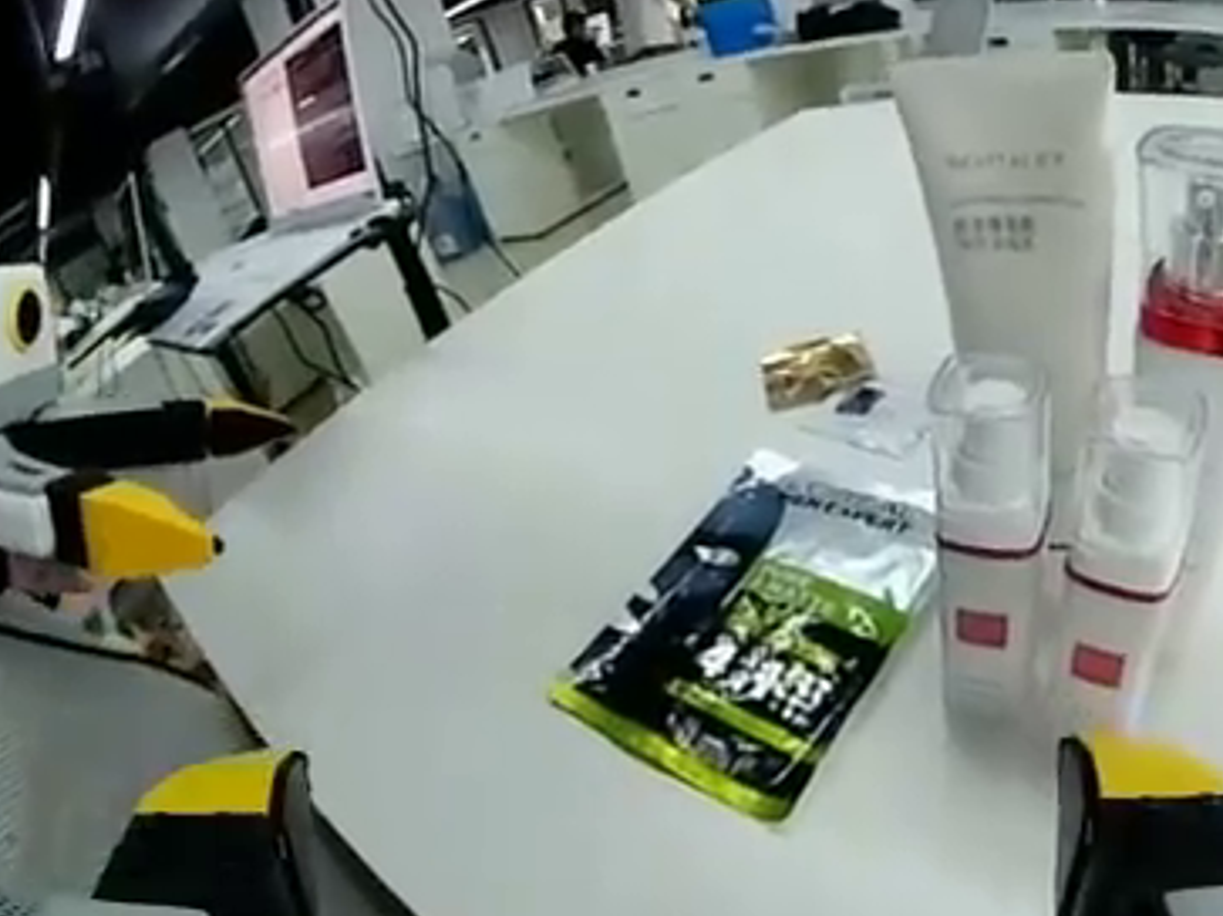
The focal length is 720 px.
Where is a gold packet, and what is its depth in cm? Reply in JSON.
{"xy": [813, 365], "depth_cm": 42.2}
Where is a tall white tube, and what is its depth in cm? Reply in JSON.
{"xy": [1002, 240], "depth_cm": 17.2}
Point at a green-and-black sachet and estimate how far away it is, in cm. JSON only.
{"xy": [749, 628], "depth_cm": 27.0}
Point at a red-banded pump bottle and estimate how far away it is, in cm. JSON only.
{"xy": [1204, 358], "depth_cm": 13.9}
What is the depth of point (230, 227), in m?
4.294
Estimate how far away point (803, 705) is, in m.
0.235
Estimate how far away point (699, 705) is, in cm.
24.8
